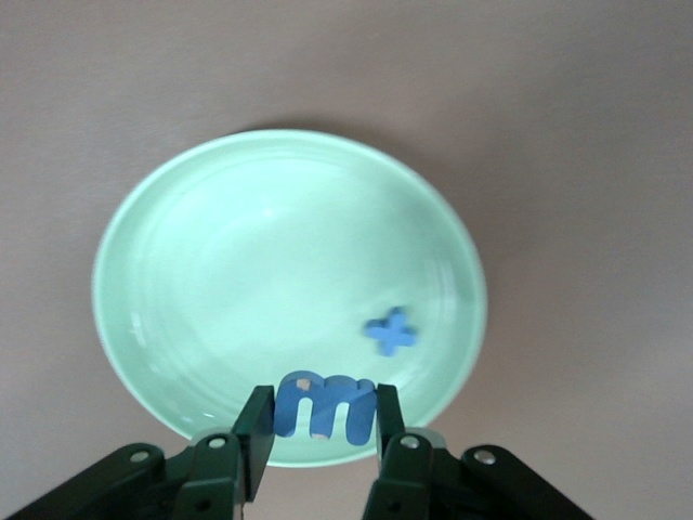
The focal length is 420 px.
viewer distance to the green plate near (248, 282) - 23 centimetres
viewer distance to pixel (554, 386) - 27 centimetres
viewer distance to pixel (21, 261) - 23 centimetres
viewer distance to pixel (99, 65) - 19 centimetres
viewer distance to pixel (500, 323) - 25 centimetres
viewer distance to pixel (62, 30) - 19 centimetres
